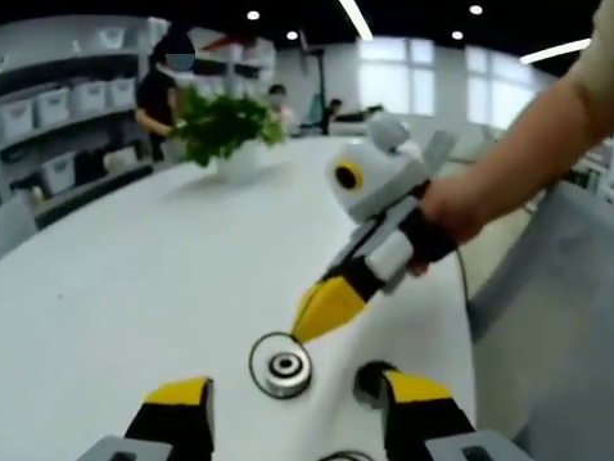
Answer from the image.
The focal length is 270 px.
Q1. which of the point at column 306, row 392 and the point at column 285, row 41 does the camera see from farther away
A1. the point at column 285, row 41

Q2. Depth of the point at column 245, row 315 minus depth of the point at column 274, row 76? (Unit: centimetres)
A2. -441.5 cm

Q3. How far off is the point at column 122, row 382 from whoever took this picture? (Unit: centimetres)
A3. 19.6 cm

